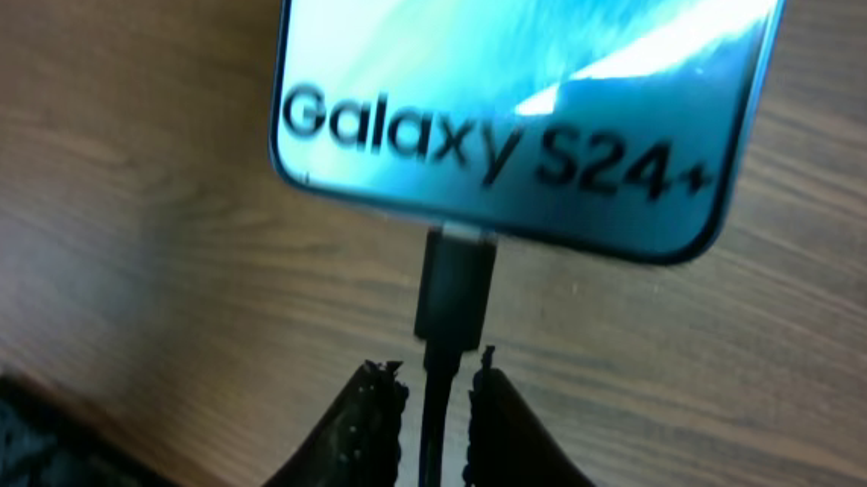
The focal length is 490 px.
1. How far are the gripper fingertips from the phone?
60 mm
